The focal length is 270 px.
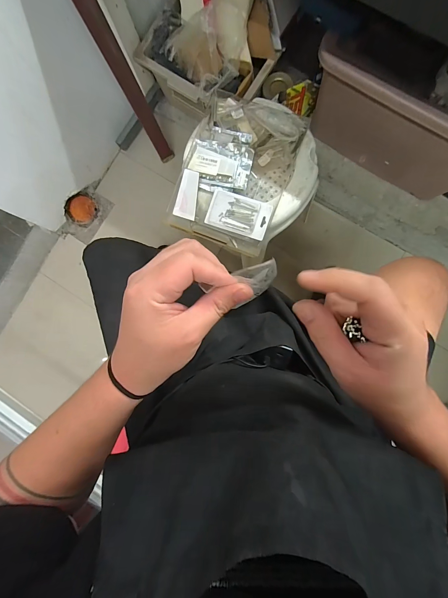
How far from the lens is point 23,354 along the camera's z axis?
1.15m

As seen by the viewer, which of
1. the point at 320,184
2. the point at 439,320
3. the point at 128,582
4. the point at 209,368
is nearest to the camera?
the point at 128,582

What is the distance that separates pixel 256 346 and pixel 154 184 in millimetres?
985

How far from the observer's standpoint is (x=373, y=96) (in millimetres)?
742

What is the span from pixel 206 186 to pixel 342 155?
0.70 m

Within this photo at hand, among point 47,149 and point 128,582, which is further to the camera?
point 47,149

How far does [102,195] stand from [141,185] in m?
0.16

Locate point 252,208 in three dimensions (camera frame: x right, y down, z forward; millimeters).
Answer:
(65, -203, 614)

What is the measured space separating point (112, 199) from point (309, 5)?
2.888 ft

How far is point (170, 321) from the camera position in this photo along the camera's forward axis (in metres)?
0.22

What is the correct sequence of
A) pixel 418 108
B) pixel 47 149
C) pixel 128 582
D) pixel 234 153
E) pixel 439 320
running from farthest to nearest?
pixel 47 149 > pixel 418 108 > pixel 234 153 > pixel 439 320 > pixel 128 582

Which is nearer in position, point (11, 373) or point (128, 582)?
point (128, 582)

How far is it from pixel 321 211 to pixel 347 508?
1.02 m

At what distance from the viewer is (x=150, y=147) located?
1.11 m

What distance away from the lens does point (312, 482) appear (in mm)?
170

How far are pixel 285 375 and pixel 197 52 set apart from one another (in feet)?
3.05

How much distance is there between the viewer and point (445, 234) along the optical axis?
1012 millimetres

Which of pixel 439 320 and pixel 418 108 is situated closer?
pixel 439 320

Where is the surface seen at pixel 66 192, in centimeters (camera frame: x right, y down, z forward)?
(-58.5, -39.5, 101.5)

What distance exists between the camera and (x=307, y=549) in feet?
0.44

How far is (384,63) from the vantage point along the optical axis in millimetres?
663

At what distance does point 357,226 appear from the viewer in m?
1.05

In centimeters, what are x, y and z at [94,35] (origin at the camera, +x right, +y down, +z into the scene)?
(-32.7, -66.3, 68.8)
